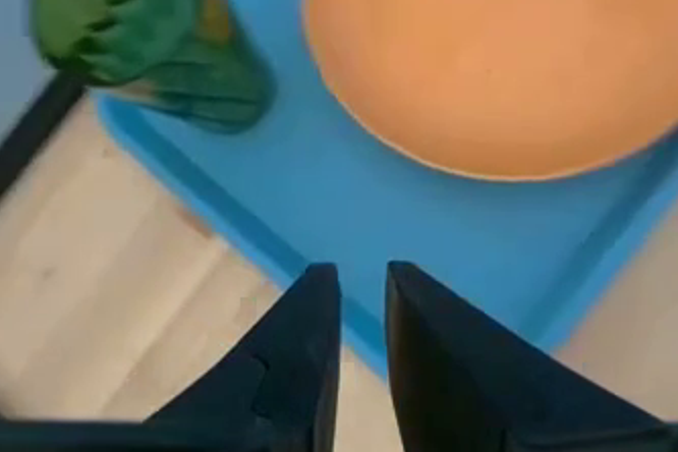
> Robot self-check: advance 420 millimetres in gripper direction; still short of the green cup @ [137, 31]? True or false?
False.
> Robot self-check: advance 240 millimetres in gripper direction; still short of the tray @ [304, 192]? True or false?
True.
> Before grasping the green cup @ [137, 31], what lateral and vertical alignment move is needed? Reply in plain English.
Pointing the fingers straight at the green cup @ [137, 31] calls for a shift of 99 millimetres to the left and 9 millimetres up.
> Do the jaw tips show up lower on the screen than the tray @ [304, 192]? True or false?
True.
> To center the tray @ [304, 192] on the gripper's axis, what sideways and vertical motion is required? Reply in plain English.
Aligning the claw with the tray @ [304, 192] in gripper coordinates takes 5 millimetres to the left and 96 millimetres down.
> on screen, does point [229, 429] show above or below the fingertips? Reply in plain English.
Point [229, 429] appears below the fingertips in the image.
